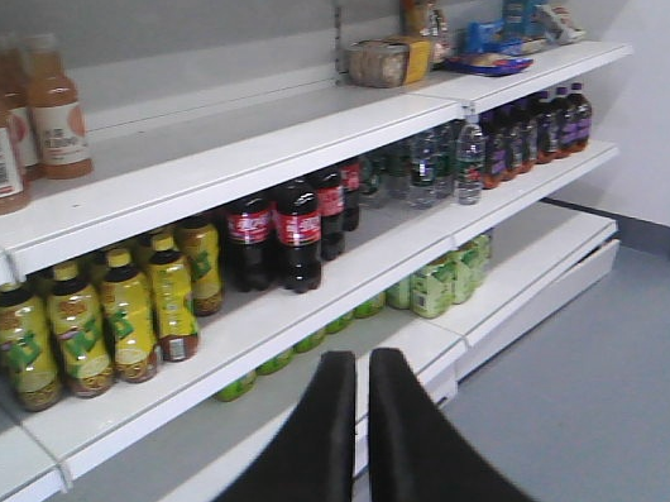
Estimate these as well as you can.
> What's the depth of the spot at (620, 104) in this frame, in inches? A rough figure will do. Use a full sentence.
The spot at (620, 104) lies at roughly 82 inches from the camera.
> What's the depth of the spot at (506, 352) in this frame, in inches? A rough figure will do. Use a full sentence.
The spot at (506, 352) lies at roughly 67 inches from the camera.
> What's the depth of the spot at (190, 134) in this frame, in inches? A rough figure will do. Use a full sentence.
The spot at (190, 134) lies at roughly 44 inches from the camera.
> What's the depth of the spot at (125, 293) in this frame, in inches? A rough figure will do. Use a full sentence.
The spot at (125, 293) lies at roughly 36 inches from the camera.
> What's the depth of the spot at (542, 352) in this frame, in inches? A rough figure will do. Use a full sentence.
The spot at (542, 352) lies at roughly 66 inches from the camera.
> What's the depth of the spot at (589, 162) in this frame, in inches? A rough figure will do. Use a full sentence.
The spot at (589, 162) lies at roughly 71 inches from the camera.
